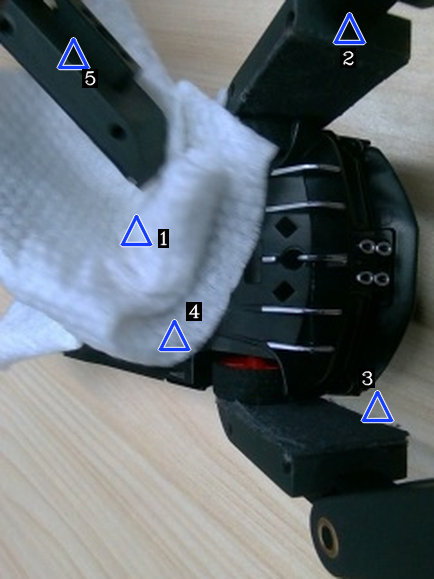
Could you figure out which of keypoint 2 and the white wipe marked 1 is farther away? The white wipe marked 1
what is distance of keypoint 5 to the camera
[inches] 3.4 in
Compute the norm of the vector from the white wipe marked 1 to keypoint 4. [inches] 1.0 in
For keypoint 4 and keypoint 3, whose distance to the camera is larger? Keypoint 3
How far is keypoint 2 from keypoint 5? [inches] 2.3 in
